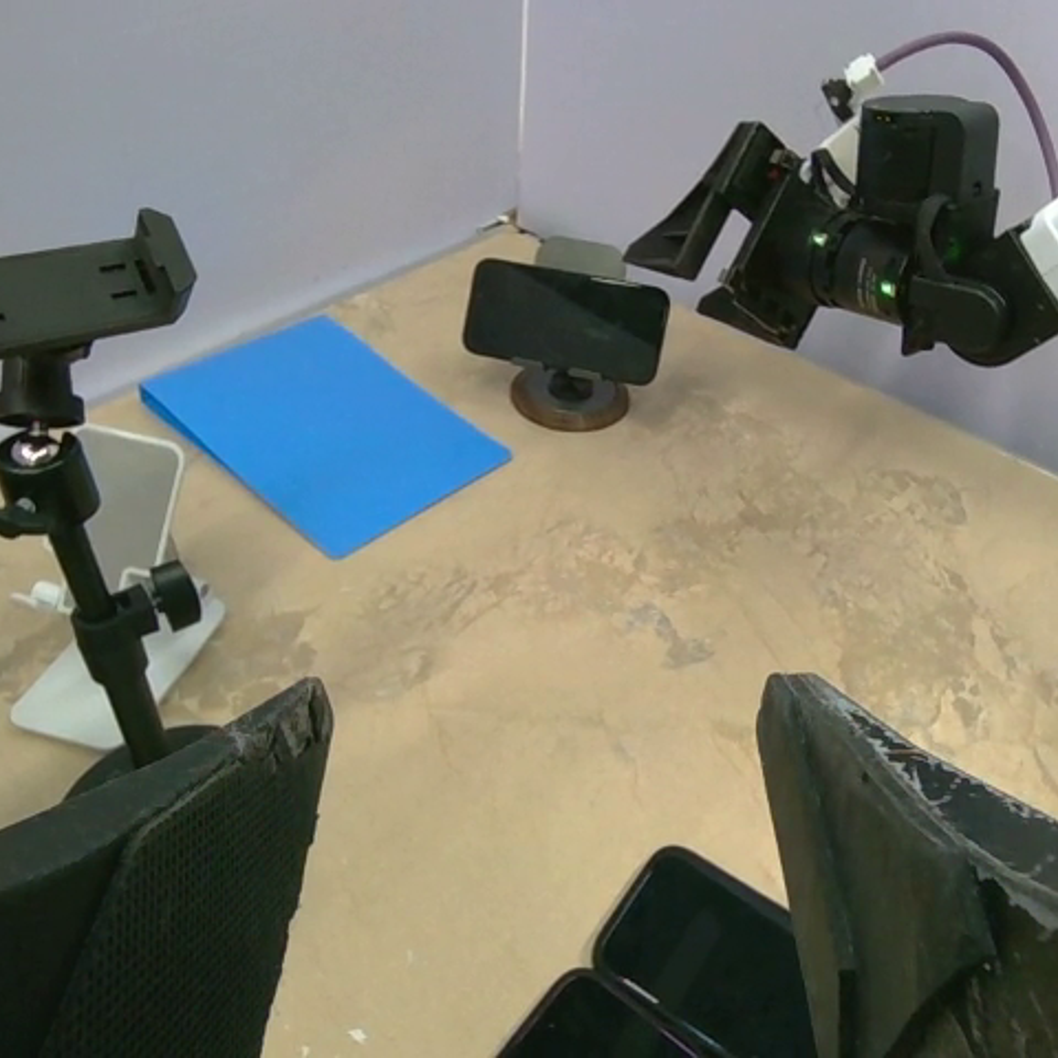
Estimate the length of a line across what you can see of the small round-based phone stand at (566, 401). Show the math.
Real span ≈ 9.1 cm
Edge pixels: (509, 390), (624, 413)
Span in the image = sqrt((624 - 509)^2 + (413 - 390)^2) = 117 px
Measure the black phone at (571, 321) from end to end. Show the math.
Real span ≈ 14.4 cm
Edge pixels: (470, 302), (663, 339)
Span in the image = sqrt((663 - 470)^2 + (339 - 302)^2) = 197 px
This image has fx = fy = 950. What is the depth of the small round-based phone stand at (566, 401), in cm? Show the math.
Depth = focal length * real span / span in the image = 950 * 9.1 / 117 = 73.9 cm
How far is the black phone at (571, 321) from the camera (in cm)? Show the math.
Depth = focal length * real span / span in the image = 950 * 14.4 / 197 = 69.4 cm
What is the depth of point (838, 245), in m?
0.551
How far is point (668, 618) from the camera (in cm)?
58.8
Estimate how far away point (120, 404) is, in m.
0.685
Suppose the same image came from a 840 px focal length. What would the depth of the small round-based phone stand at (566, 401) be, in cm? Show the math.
Depth = focal length * real span / span in the image = 840 * 9.1 / 117 = 65.3 cm
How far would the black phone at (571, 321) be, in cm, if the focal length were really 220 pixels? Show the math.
Depth = focal length * real span / span in the image = 220 * 14.4 / 197 = 16.1 cm
